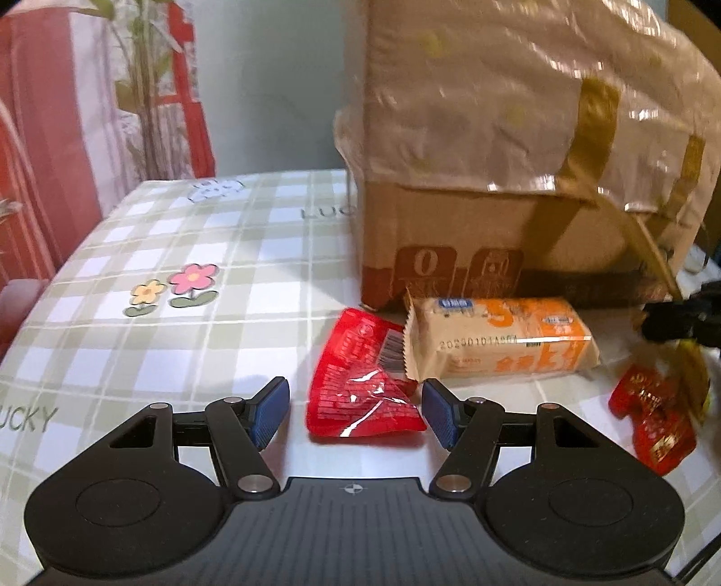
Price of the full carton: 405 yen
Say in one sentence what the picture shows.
A black gripper is reaching toward small red and orange packets lying in front of a big cardboard box on a checked tablecloth.
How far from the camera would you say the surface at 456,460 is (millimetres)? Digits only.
67
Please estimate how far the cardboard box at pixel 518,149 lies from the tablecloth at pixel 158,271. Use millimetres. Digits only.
275
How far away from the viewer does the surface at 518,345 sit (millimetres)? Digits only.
163
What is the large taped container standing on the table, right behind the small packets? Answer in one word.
Box
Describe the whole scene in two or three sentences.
A table with a pale checked cover printed with flowers and lettering holds a large brown cardboard box with tape and clear plastic on it. In front of the box are a shiny red packet and an orange-and-cream packet, with another red packet off to the right. Black gripper fingers reach in from the bottom of the view, and there is red and pink patterned material in the background.
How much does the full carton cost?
The full carton costs 405 yen.
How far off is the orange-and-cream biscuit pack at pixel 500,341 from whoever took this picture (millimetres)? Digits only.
163
